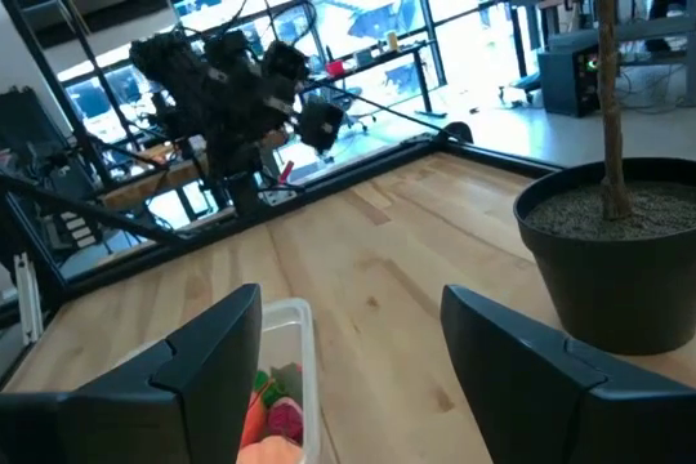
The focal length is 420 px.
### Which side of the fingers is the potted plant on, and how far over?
Right 16.5 centimetres

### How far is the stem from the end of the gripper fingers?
23.4 centimetres

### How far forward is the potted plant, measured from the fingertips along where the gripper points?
11.9 centimetres

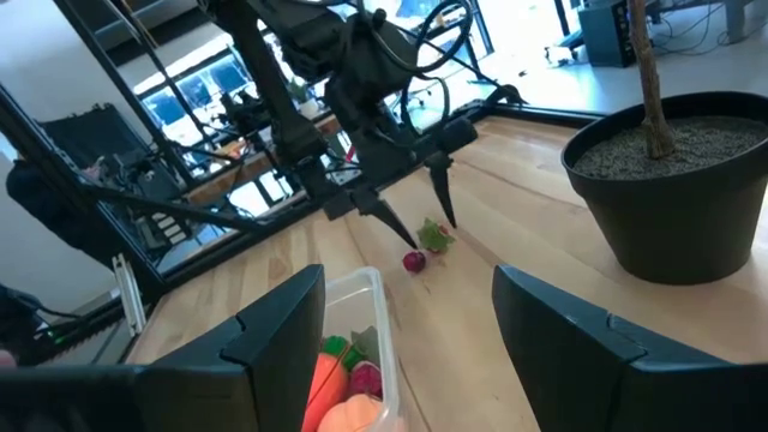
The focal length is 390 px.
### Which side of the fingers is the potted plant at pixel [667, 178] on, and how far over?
Right 14.8 centimetres

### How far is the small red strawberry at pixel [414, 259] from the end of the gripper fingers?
31.2 centimetres

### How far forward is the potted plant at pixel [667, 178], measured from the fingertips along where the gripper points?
11.4 centimetres

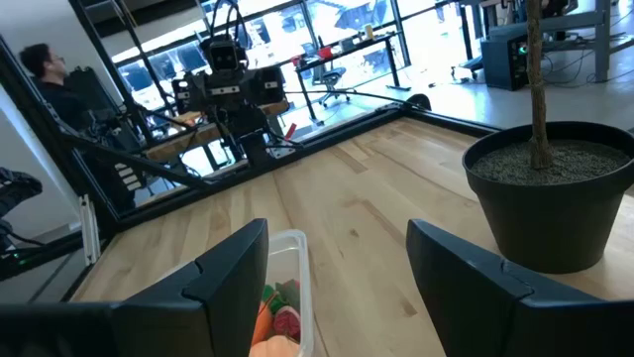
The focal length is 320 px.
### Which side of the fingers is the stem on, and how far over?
Right 17.3 centimetres

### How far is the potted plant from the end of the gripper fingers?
22.5 centimetres

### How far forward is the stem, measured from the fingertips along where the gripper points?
15.8 centimetres

